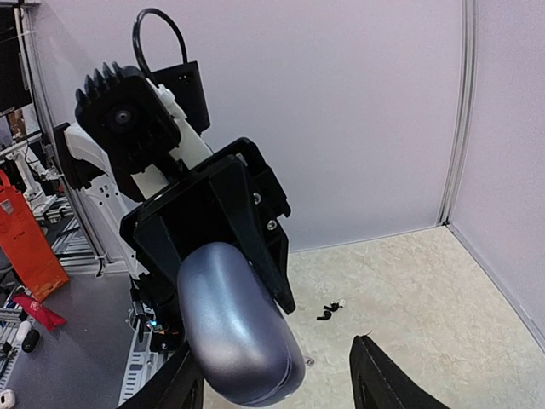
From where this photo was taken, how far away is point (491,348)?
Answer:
I'd estimate 40.7 cm.
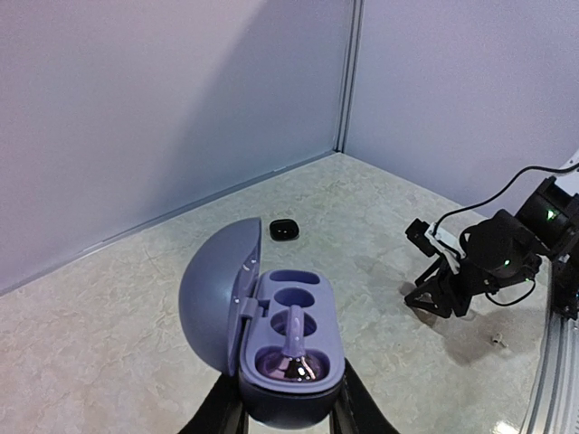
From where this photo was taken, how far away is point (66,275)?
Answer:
I'd estimate 43.6 cm.
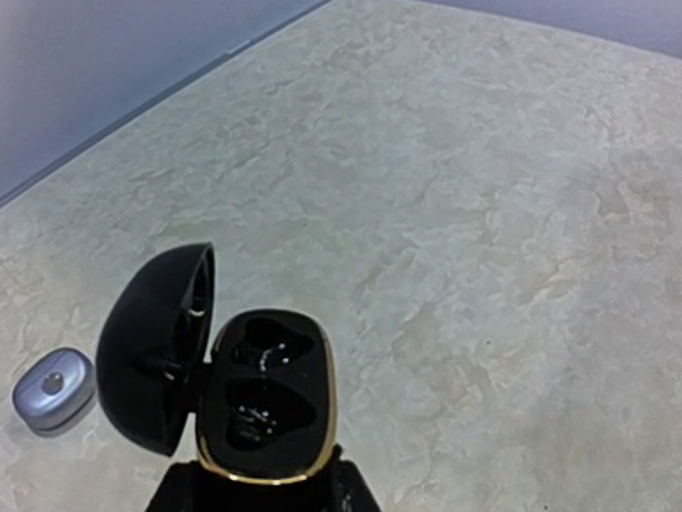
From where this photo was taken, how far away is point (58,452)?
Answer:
I'd estimate 33.1 cm.
